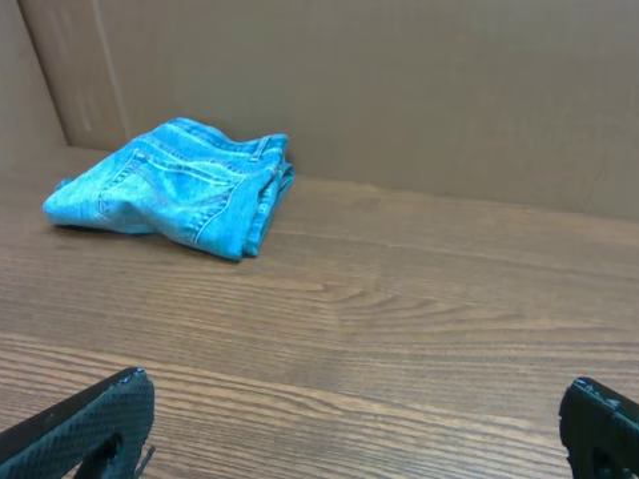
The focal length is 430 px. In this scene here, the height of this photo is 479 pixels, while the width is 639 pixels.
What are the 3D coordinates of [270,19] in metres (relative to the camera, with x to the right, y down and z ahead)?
(-0.058, -0.267, 0.530)

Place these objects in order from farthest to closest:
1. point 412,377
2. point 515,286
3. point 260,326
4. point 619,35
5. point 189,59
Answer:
point 189,59 > point 619,35 > point 515,286 > point 260,326 > point 412,377

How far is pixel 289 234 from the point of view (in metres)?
0.484

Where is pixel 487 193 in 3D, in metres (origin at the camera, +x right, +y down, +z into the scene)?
(0.233, -0.063, 0.578)

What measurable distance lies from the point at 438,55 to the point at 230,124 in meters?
0.295

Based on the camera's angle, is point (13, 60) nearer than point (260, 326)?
No

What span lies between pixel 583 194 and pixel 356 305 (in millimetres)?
379

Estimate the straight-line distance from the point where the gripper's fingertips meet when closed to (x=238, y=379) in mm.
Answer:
233

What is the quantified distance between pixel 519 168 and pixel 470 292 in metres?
0.240

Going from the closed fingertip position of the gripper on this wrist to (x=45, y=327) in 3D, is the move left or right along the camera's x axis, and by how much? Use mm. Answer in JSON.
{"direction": "left", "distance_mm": 218}

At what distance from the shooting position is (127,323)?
357mm

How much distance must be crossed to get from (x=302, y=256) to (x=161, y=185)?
0.556 feet

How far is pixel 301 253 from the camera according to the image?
1.484 feet

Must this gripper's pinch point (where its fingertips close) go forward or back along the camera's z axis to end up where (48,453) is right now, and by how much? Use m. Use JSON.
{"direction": "back", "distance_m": 0.026}

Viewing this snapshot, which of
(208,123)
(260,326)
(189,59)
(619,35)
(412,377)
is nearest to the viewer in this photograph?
(412,377)

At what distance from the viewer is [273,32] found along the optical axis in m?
0.538

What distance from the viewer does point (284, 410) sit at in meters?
0.287

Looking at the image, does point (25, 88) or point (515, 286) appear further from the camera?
point (25, 88)

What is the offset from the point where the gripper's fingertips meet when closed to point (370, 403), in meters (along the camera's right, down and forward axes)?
(0.027, 0.078, 0.197)

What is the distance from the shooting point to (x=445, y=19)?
48.2 centimetres

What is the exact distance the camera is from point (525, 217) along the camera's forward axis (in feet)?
1.770

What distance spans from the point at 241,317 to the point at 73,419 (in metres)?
0.296

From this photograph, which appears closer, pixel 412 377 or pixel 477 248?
pixel 412 377

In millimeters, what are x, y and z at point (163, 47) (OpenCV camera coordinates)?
(-203, -251, 585)

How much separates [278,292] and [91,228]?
23.5cm

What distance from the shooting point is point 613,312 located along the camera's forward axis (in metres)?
0.377

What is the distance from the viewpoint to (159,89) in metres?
0.619
